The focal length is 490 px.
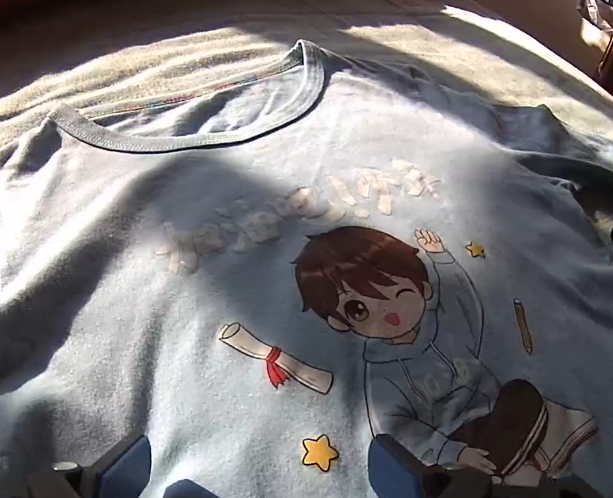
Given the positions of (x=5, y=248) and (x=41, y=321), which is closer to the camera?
(x=41, y=321)

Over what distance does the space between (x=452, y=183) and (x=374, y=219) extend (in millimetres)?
69

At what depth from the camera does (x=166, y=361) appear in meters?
0.18

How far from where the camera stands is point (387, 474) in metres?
0.12

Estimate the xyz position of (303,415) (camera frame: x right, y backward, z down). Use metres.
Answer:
(0.000, -0.173, 0.062)

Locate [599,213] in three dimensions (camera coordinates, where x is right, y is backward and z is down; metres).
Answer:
(0.219, -0.316, -0.035)

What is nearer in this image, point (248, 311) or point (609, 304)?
point (248, 311)

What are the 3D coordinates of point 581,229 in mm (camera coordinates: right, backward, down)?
(174, -273, -19)

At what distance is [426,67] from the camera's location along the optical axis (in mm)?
427

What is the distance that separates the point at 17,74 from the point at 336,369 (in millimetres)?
359

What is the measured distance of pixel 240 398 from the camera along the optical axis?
0.570ft

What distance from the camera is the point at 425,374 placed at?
7.62 inches

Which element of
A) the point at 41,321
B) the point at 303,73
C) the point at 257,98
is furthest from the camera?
the point at 303,73

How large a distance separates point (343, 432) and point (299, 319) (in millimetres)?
51

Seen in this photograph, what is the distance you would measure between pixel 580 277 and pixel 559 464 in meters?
0.12

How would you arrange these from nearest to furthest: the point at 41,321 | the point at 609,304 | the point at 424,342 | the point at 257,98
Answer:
the point at 41,321, the point at 424,342, the point at 609,304, the point at 257,98

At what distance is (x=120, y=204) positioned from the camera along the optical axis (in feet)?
0.77

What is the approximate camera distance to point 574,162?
1.091ft

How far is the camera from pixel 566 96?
476mm

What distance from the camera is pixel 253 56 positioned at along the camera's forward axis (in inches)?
14.88

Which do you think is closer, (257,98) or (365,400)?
(365,400)

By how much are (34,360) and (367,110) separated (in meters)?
0.26

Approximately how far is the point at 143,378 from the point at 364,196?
5.95 inches
